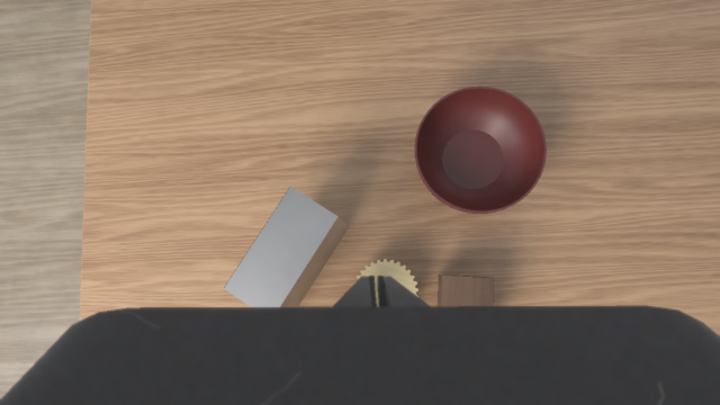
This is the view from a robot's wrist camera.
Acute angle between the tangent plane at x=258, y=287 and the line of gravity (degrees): 90
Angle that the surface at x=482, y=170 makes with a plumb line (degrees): 90
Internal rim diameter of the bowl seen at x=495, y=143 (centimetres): 7.8
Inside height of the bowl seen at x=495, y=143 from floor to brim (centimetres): 3.0
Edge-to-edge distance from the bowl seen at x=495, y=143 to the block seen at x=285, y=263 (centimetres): 5.5
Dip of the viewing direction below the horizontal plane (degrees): 81
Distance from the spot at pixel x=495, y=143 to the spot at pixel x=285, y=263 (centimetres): 16.6
